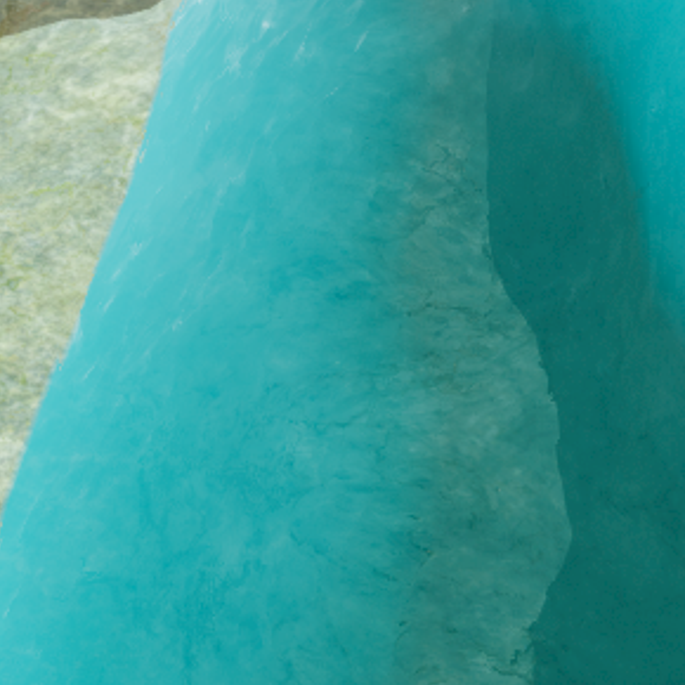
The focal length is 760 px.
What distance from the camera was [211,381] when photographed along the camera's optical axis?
1515cm

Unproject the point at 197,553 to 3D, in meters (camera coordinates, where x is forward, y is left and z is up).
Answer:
(13.55, 2.46, -3.70)

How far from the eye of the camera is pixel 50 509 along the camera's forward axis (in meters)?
14.9

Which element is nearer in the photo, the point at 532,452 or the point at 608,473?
the point at 608,473

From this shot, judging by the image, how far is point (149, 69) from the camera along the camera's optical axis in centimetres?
2002

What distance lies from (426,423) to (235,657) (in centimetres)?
500

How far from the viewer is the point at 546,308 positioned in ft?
50.8

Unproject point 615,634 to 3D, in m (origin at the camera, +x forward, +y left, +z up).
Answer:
(12.80, -4.79, -5.07)

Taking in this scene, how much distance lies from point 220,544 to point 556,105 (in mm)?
11491

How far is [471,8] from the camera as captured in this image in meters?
19.3

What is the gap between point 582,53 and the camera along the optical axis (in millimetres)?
14793

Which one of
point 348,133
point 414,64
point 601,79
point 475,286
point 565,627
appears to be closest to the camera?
point 565,627

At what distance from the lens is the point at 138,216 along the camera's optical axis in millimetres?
17463

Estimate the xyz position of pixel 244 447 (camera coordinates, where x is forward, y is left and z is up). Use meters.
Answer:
(14.02, 1.71, -1.92)

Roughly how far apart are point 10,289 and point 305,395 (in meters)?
7.36

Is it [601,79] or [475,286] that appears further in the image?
[475,286]

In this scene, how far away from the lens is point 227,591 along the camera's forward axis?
42.0 feet

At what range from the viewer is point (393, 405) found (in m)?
13.9

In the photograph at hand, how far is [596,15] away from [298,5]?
1035 centimetres

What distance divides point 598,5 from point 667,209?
15.7ft

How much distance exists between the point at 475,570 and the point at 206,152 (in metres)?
11.2

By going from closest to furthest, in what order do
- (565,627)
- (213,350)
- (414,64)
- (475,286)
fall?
(565,627)
(213,350)
(475,286)
(414,64)

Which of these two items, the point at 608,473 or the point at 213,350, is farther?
the point at 213,350
